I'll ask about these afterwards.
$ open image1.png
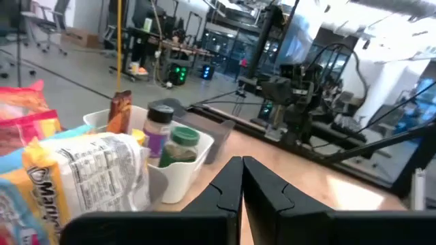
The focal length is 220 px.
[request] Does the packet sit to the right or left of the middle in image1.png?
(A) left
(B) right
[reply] (A)
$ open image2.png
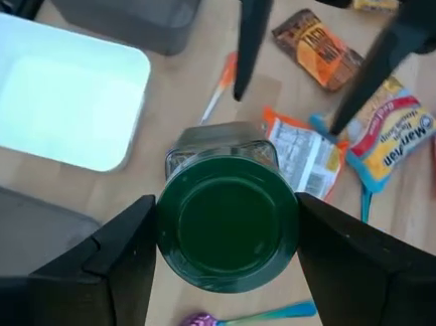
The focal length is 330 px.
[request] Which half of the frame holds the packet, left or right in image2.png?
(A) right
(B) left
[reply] (A)
